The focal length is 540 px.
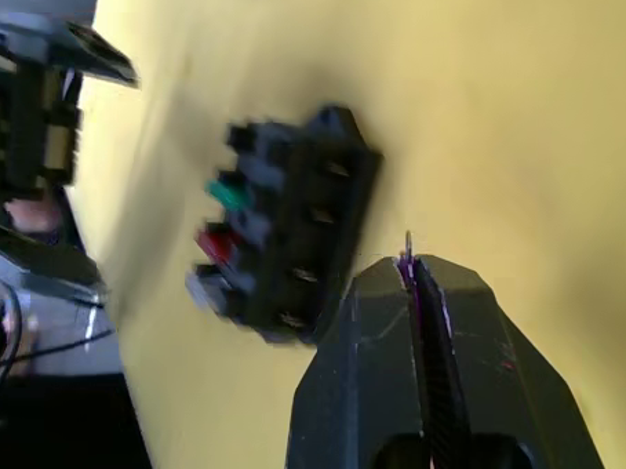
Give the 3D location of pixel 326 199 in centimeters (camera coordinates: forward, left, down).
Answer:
(16.1, -0.4, -1.0)

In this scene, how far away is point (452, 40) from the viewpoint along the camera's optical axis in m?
0.14

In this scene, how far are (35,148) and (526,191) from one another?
0.681 ft

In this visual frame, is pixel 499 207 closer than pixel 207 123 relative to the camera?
Yes

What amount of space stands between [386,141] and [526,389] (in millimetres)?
107

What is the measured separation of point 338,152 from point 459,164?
39 mm

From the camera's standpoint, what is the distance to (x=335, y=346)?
0.07m

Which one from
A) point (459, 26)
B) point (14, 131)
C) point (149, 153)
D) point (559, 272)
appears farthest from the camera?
point (149, 153)

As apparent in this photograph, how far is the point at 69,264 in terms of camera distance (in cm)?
21.4

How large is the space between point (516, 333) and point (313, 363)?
0.03 m

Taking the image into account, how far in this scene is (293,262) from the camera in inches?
6.46

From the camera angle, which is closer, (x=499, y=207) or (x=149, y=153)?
(x=499, y=207)

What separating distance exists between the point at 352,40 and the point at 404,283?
11.7 cm

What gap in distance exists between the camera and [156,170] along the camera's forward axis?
0.33 metres

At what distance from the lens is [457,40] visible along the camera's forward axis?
13.7 centimetres

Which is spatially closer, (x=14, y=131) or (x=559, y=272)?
(x=559, y=272)

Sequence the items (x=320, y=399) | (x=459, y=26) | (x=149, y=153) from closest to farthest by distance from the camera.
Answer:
(x=320, y=399) < (x=459, y=26) < (x=149, y=153)

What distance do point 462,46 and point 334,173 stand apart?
0.164 feet

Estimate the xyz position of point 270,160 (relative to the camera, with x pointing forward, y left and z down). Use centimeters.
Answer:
(15.7, 1.2, -2.1)

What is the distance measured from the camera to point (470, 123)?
13.1 centimetres

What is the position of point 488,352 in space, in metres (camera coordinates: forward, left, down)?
(0.067, -0.022, 0.015)

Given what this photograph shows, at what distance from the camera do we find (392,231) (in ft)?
0.50

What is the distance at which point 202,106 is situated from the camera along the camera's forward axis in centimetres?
27.9
